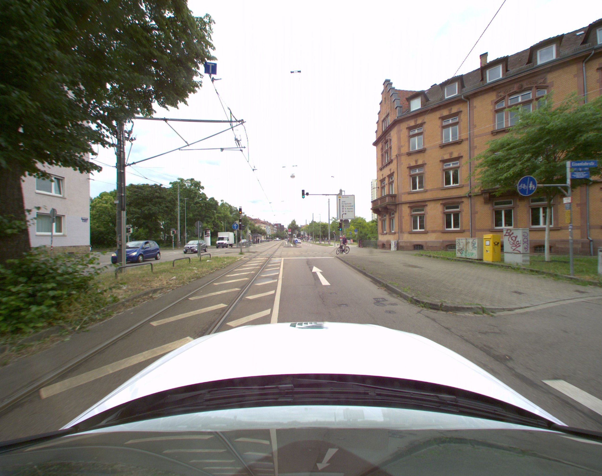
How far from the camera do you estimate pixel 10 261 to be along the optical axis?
3633mm

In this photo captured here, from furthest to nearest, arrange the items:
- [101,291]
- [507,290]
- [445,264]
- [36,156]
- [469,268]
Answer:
[445,264]
[469,268]
[507,290]
[101,291]
[36,156]

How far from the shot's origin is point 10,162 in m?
3.20

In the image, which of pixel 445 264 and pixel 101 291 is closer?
pixel 101 291

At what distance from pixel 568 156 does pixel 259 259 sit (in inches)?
611

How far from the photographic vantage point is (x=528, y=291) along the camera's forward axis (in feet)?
19.2

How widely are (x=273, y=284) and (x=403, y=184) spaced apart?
61.8 ft

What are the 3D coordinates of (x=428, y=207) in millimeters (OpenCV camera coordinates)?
(11087, -2562, 20188)

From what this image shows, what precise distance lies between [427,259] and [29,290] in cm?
1421

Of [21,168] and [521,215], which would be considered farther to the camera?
[521,215]

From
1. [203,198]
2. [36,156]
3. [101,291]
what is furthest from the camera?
[203,198]

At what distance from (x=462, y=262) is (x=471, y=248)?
130cm

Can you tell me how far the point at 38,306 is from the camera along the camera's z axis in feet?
11.5

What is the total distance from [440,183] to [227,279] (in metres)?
19.5

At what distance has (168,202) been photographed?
124 feet

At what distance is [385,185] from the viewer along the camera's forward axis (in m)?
25.2

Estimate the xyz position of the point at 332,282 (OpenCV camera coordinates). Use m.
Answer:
(0.90, 1.51, 7.53)

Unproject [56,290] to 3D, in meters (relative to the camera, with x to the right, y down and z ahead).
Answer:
(-4.13, 0.89, 3.75)

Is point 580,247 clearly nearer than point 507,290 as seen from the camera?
No

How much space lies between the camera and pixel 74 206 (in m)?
18.1

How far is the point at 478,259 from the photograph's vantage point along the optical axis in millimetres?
10924

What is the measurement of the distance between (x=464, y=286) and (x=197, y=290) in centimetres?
756

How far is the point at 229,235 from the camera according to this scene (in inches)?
1715
